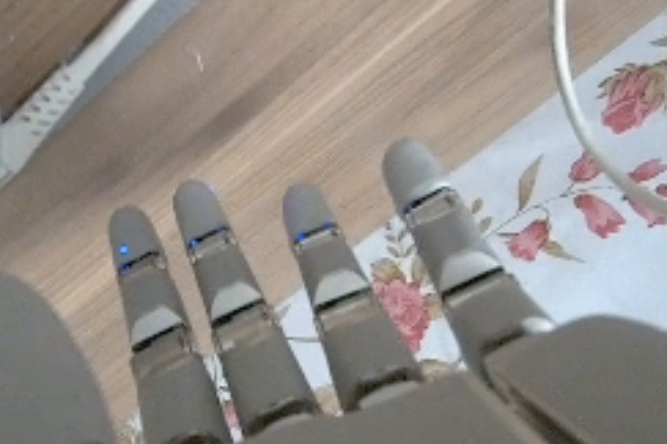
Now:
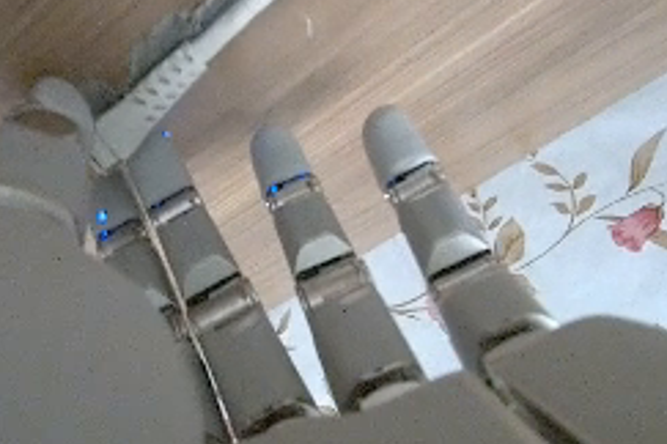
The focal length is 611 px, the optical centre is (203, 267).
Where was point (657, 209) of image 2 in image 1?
[544, 223]
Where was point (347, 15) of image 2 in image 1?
[231, 50]
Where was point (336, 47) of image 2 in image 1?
[227, 80]
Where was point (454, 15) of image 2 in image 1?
[326, 51]
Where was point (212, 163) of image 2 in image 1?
[134, 189]
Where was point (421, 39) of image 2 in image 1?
[302, 73]
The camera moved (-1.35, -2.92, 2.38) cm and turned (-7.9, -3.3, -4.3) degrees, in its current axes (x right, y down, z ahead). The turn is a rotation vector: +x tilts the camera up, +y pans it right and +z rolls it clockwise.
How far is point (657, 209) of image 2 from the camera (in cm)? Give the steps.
Match in image 1: (544, 223)
Lens distortion: small
Corrected for the turn = (544, 223) rotated by (7.9, 3.3, 4.3) degrees = (604, 163)
Disparity in x = 604 - 657 = -53 px
Pixels from centre = 604 - 203 = 401 px
Depth = (focal length × move right - pixels from centre × move ahead) / disparity = (611 × (-1.35) - 401 × 2.38) / (-53) = (-824.85 - 954.38) / (-53) = -1779.23 / (-53) = 33.6 cm
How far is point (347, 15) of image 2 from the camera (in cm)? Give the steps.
Match in image 1: (231, 50)
Lens distortion: small, but non-square pixels can throw off triangulation
Estimated depth ≈ 17.3 cm
